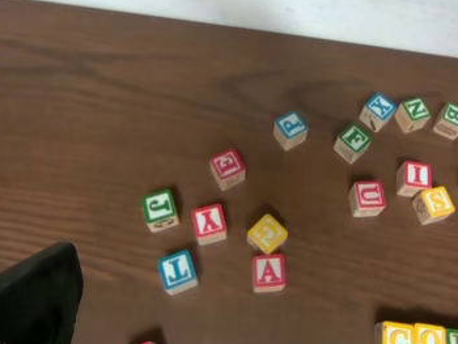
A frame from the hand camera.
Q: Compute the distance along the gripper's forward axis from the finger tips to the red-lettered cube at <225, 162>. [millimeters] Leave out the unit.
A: 323
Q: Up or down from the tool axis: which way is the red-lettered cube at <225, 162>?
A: down
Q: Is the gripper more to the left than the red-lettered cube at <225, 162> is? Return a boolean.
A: False
